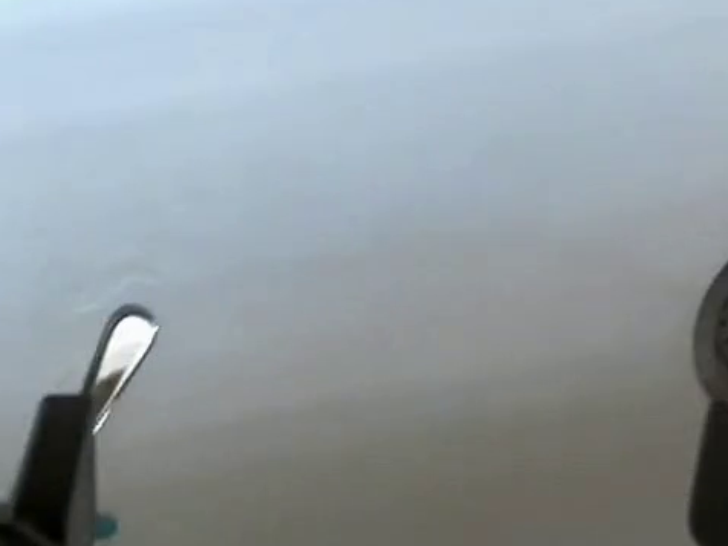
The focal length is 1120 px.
Prompt: Please give distance of the spot at pixel (214, 207) from the spot at pixel (652, 136).
A. 208 mm
B. 104 mm
C. 52 mm
Response: A

Prompt: I want to know how far the spot at pixel (115, 318) is from the camera.
A. 250 mm
B. 124 mm
C. 503 mm
Response: C

Prompt: I'd like the distance from the camera to the spot at pixel (514, 165).
A. 540 mm
B. 901 mm
C. 324 mm
D. 1503 mm
Response: A

